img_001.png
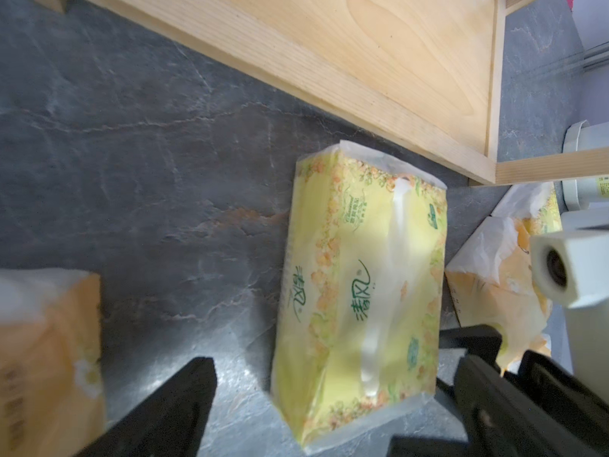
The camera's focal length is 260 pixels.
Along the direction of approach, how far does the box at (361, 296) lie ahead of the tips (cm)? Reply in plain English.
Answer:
3.5 centimeters more.
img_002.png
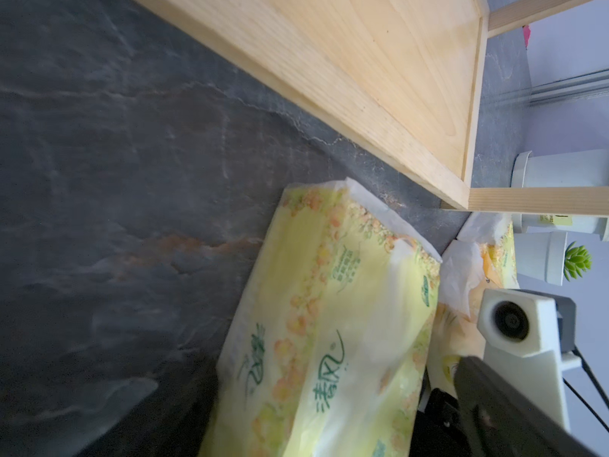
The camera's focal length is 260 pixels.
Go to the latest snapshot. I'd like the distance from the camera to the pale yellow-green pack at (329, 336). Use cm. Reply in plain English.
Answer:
Close to 8.4 centimeters.
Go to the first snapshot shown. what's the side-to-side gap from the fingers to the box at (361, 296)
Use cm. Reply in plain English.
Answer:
Maybe 1.5 centimeters right.
